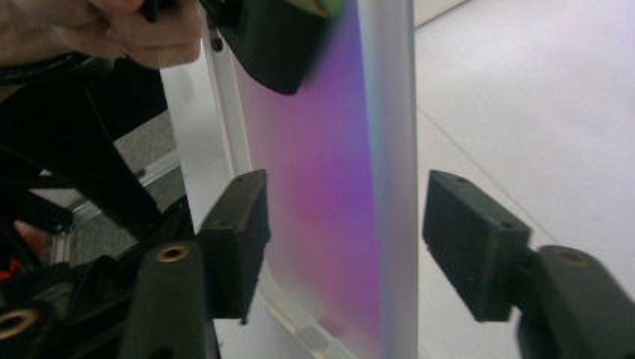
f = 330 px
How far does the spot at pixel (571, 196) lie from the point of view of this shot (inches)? The camera is 7.4 inches from the spot at pixel (571, 196).
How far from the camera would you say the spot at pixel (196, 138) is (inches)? Roughly 12.4 inches.
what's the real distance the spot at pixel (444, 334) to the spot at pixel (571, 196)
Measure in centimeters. The distance is about 10.9 centimeters.
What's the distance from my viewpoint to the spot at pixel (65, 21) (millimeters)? That's 148 millimeters.
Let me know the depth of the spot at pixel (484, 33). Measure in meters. It's roughly 0.275 meters from the lens.
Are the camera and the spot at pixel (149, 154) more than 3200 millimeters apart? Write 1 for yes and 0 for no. 0
